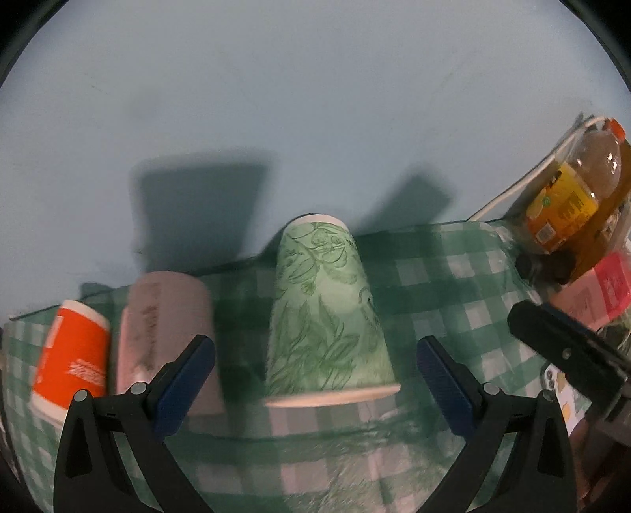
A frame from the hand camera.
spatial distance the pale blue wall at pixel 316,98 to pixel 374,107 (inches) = 1.4
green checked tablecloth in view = True.
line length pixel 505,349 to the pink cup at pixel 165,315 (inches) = 12.1
